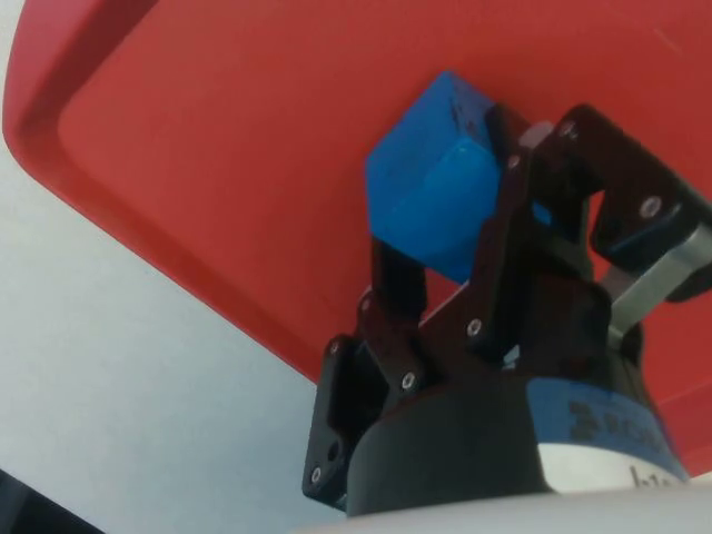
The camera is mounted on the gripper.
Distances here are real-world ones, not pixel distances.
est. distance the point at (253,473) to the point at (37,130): 26.4 cm
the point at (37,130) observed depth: 27.0 cm
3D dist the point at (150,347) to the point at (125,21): 18.3 cm
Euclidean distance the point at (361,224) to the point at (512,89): 8.7 cm
